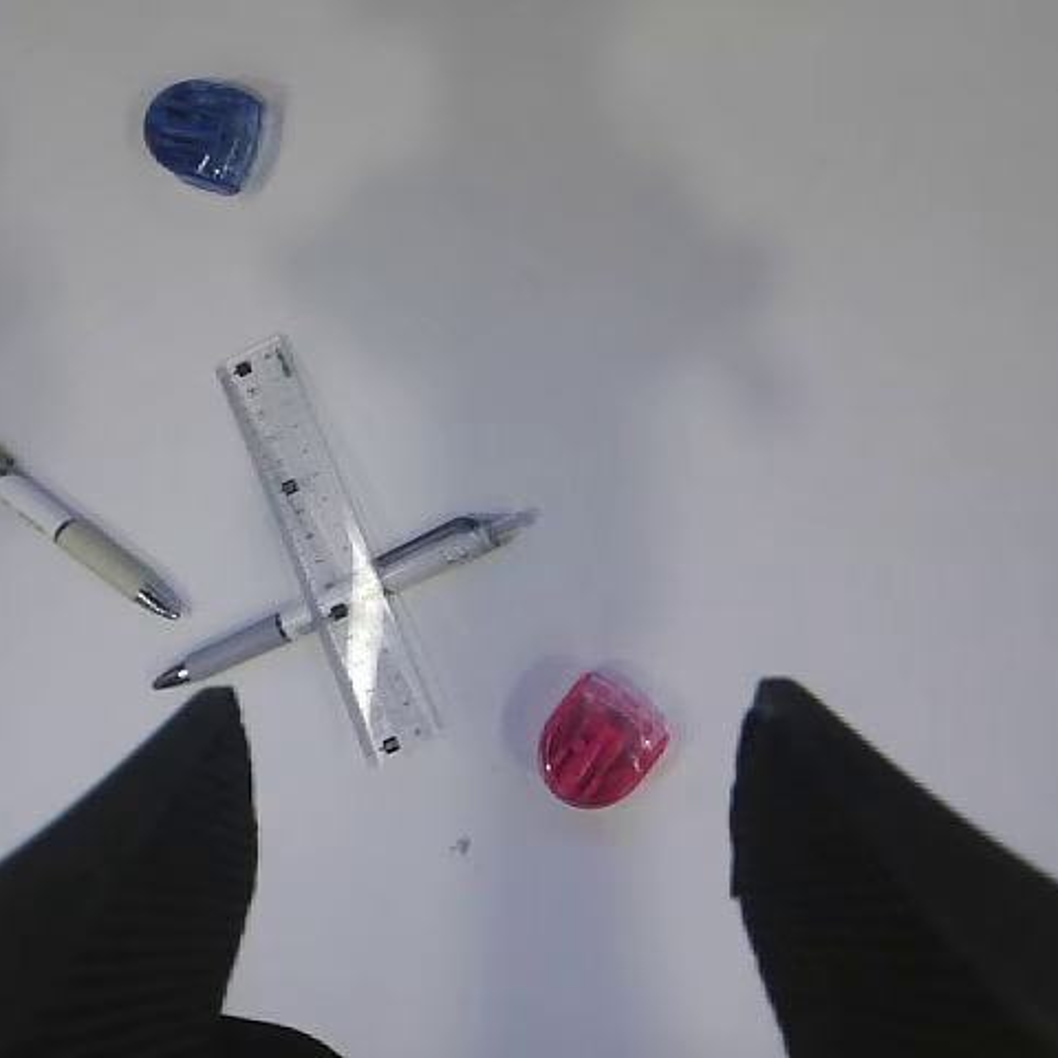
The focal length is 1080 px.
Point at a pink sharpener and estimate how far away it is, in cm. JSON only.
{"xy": [602, 739], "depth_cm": 36.4}
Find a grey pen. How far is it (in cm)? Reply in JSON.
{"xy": [256, 640], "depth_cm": 39.1}
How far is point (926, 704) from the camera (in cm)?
35.9
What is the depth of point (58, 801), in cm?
41.0
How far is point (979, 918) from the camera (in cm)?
7.4
